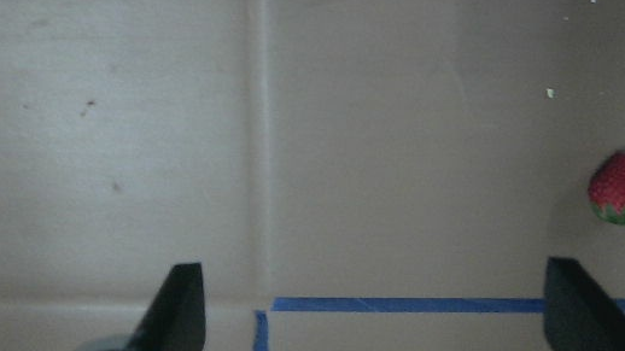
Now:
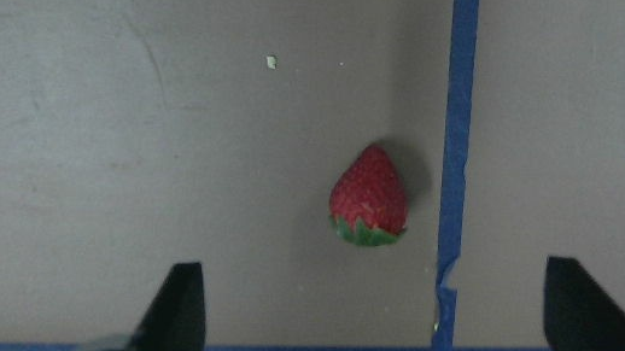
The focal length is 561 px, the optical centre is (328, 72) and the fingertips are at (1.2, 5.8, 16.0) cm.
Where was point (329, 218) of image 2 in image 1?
[591, 203]
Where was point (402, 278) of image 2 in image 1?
out of view
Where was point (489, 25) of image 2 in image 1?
out of view
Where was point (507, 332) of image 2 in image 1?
out of view
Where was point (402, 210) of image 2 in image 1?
out of view
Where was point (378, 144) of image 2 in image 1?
[622, 150]
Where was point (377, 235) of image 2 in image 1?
out of view
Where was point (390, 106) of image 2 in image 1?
out of view
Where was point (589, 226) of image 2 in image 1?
out of view
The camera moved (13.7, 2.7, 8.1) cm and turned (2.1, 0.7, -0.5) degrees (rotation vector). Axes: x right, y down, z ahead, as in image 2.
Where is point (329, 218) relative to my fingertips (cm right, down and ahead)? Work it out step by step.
Match in image 1: (591, 203)
Lens distortion: small
With the camera's turn undone = (591, 203) rotated by (-2.1, -0.7, 0.5) degrees = (584, 226)
Parallax in x = 584 - 329 = 255 px
Pixels from centre = 584 - 328 = 256 px
Depth = (focal length * move right - pixels from centre * move ahead) / parallax = (561 * 13.7 - 256 * 8.1) / 255 = (7685.7 - 2073.6) / 255 = 5612.1 / 255 = 22.0 cm
Right of the camera = (x - centre x) * depth / focal length = (329 - 328) * 22.0 / 561 = 0.0 cm
Down from the camera = (y - centre y) * depth / focal length = (218 - 72) * 22.0 / 561 = 5.7 cm
From the fingertips = (right, down, depth) - fingertips = (0.0, 5.7, 22.0) - (1.2, 5.8, 16.0) = (-1.2, -0.1, 6.0) cm
Between the fingers? no
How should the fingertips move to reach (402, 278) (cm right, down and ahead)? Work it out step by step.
Match in image 1: out of view, so can't triangulate
Depth ≈ 23.8 cm
Right of the camera = (x - centre x) * depth / focal length = (402 - 328) * 23.8 / 561 = 3.1 cm
Down from the camera = (y - centre y) * depth / focal length = (278 - 72) * 23.8 / 561 = 8.7 cm
From the fingertips = (right, down, depth) - fingertips = (3.1, 8.7, 23.8) - (1.2, 5.8, 16.0) = (1.9, 2.9, 7.8) cm
Between the fingers? no
